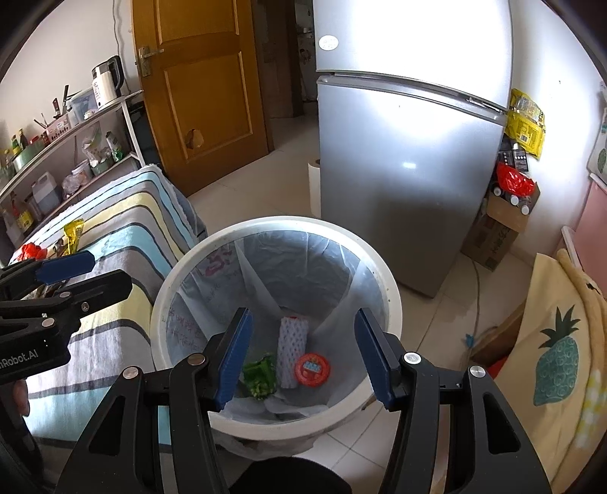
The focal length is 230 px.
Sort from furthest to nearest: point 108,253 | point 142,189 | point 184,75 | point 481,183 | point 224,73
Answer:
point 224,73
point 184,75
point 481,183
point 142,189
point 108,253

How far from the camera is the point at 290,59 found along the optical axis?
6.722ft

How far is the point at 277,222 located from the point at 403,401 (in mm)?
250

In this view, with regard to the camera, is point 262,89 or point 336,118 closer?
point 336,118

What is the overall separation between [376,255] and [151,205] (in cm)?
33.1

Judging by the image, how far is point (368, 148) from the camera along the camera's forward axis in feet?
1.735

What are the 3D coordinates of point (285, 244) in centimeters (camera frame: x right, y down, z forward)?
(-2.2, -1.4, 30.4)

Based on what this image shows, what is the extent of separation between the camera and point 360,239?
0.250 metres

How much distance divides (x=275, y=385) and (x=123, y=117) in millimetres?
1597

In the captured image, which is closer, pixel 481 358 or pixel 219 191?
pixel 481 358

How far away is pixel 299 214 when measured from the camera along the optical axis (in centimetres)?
108.3

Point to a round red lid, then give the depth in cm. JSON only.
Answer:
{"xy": [313, 369], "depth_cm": 29.8}

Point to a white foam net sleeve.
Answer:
(292, 352)

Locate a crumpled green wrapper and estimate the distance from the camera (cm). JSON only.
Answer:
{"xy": [262, 376], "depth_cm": 29.2}

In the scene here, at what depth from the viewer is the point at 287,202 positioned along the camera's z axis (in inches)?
45.67

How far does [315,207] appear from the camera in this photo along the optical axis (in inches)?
40.92

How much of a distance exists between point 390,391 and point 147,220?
33.5 centimetres

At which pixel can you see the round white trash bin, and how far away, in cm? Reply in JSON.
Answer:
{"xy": [383, 289], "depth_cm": 20.6}

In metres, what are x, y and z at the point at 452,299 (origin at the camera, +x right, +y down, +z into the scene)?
(0.533, 0.154, 0.694)

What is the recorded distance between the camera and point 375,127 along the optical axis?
0.478m

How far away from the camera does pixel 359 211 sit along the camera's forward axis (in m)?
0.683
